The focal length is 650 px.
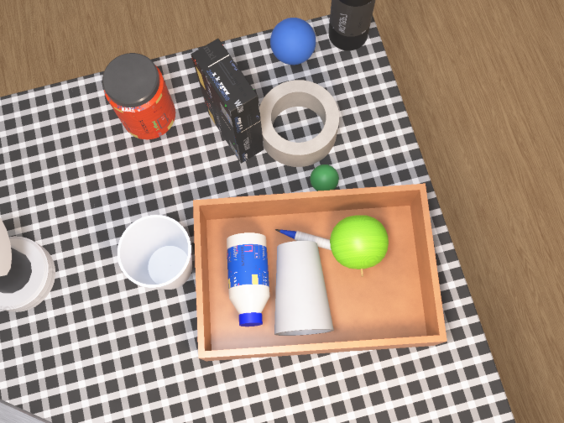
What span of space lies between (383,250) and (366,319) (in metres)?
0.106

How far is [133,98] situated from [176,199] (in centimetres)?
16.0

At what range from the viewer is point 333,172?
2.895ft

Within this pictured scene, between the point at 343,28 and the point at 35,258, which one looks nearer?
the point at 35,258

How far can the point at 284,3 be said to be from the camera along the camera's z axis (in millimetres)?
2018

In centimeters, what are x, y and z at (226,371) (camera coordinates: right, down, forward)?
(-7.3, 21.0, 84.7)

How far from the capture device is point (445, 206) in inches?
72.13

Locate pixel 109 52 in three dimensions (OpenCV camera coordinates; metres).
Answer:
(-0.532, -0.490, 1.981)

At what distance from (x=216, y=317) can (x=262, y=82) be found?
1.155 ft

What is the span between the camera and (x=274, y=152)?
2.948 feet

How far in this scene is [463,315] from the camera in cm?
86.3

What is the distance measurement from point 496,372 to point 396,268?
0.182 m

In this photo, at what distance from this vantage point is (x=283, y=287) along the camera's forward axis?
81.2 cm

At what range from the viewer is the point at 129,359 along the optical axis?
85.3 centimetres

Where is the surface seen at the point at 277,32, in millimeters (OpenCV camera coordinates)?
(-7, -254, 917)

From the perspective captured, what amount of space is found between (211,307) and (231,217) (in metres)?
0.127

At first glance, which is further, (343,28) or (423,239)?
(343,28)

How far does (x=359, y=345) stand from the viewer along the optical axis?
78.1 cm

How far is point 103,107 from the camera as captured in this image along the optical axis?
953 millimetres

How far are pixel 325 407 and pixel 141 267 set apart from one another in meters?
0.302
